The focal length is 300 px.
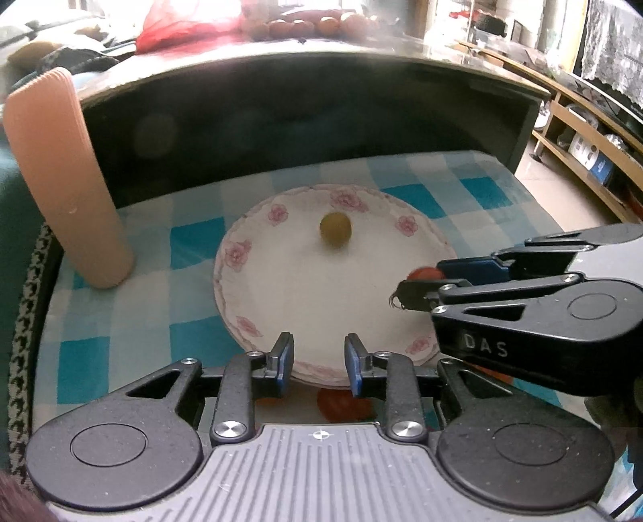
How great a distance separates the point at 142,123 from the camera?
0.213 metres

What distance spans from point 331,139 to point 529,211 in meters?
0.247

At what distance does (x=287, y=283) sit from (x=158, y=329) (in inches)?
4.02

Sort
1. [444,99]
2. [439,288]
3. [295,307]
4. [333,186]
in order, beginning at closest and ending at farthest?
[439,288]
[295,307]
[333,186]
[444,99]

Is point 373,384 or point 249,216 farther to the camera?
point 249,216

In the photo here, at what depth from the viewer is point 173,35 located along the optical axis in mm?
410

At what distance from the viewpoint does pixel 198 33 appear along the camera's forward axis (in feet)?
1.416

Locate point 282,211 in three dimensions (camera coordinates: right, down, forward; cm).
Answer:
(-3.2, -5.0, 24.4)

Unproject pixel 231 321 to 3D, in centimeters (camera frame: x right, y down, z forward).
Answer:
(-5.2, 3.0, 17.0)

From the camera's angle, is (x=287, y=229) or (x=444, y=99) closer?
(x=287, y=229)

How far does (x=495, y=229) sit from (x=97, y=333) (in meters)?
0.376

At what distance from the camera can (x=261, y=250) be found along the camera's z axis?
228mm

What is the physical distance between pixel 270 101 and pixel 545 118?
1.288 m

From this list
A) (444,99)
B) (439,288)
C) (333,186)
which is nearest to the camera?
(439,288)

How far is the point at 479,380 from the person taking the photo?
82 millimetres

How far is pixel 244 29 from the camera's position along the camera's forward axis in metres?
0.445

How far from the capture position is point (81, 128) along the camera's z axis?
129mm

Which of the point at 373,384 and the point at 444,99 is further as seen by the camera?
the point at 444,99

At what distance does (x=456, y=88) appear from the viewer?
267 mm

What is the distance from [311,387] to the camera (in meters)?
0.176

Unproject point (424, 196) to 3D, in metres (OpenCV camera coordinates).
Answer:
(0.108, -0.078, 0.295)

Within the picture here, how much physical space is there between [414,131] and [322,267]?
8.16 inches

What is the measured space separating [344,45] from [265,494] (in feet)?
1.098
